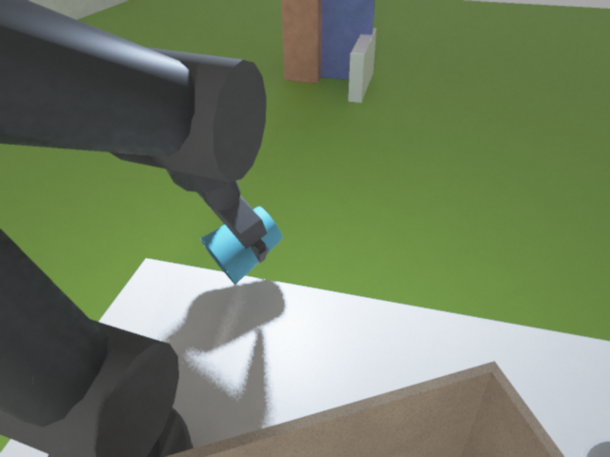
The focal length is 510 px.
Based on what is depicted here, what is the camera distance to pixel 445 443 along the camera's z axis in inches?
15.43

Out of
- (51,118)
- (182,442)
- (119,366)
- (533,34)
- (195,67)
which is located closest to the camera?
(51,118)

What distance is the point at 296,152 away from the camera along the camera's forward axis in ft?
7.357

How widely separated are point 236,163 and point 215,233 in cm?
21.6

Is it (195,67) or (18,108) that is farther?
(195,67)

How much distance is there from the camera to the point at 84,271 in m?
1.665

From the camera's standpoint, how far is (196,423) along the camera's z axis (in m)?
0.558

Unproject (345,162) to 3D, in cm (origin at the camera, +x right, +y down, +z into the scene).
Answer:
(17.2, -28.2, 217.5)

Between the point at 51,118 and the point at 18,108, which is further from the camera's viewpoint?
the point at 51,118

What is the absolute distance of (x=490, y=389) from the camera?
1.153 feet

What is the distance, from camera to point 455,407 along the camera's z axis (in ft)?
1.182

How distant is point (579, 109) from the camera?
2535mm

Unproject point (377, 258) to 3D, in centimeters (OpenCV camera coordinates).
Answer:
(24.2, 10.0, 169.8)

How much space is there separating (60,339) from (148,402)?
0.378 ft

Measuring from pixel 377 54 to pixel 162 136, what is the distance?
300.1 cm

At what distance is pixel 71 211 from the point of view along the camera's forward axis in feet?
6.307

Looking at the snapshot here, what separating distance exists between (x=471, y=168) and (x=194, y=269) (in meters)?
1.645

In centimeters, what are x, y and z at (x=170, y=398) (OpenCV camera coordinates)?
(-11.8, 14.8, 44.6)

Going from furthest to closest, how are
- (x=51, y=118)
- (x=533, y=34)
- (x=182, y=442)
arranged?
(x=533, y=34) > (x=182, y=442) > (x=51, y=118)

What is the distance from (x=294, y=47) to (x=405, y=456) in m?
2.610

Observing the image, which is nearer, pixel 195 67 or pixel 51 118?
pixel 51 118

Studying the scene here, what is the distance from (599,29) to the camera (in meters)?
3.472

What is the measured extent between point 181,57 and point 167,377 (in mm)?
272
